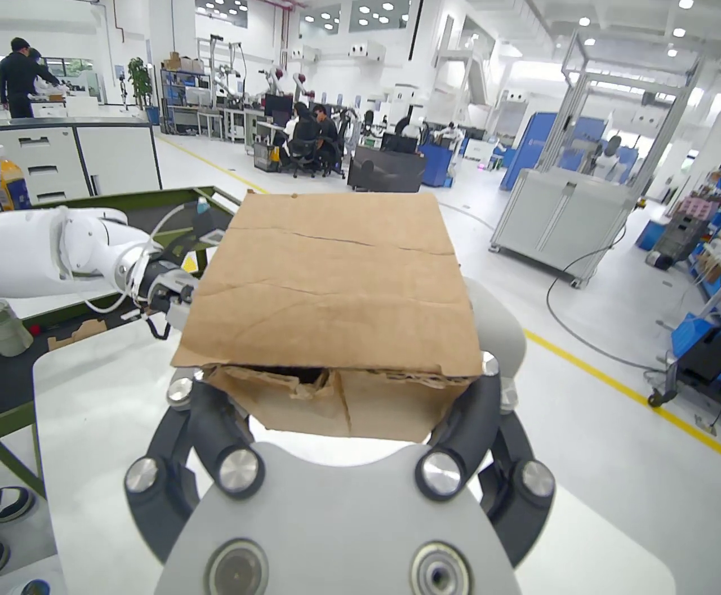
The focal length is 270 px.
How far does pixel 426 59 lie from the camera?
579.6cm

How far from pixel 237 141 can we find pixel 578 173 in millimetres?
5936

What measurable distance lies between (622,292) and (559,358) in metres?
1.959

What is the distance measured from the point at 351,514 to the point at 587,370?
2.230 metres

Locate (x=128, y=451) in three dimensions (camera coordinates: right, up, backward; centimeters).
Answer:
(-33.5, -24.8, -39.3)

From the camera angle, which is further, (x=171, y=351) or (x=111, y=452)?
(x=171, y=351)

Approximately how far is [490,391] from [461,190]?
6.057 meters

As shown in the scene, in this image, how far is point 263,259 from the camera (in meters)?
0.090

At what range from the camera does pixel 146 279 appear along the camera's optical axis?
1.201 ft

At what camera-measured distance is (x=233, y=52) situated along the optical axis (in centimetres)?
518.3

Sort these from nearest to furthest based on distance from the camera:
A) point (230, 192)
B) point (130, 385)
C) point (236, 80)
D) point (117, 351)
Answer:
point (130, 385) → point (117, 351) → point (230, 192) → point (236, 80)

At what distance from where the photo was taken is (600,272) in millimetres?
3101

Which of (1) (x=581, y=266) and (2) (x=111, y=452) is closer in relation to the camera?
(2) (x=111, y=452)

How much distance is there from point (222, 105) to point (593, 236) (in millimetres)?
6434

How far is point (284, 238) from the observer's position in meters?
0.095

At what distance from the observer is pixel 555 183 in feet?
8.385

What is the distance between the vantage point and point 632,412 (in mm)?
1382

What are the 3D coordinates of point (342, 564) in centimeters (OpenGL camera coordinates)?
(-0.1, -5.2, -4.8)

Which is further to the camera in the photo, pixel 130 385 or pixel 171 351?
pixel 171 351

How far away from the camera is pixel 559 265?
2.695 metres

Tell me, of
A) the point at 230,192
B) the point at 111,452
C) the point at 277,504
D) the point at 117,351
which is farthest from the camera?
the point at 230,192

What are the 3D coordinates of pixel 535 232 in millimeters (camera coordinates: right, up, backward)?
(1965, 582, -2777)
